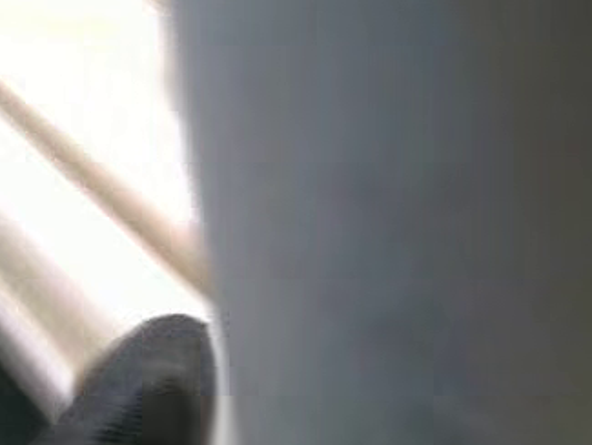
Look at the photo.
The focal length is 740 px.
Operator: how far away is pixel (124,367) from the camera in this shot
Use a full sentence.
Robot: Pixel (124,367) lies at roughly 3.0 inches from the camera.
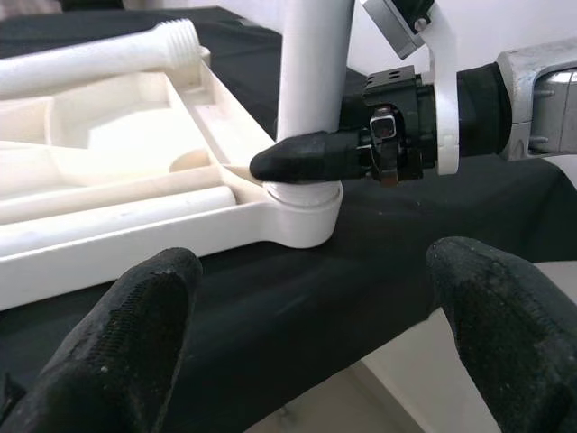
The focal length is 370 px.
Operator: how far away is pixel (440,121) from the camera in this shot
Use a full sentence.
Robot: Pixel (440,121) lies at roughly 7.0 inches from the camera.
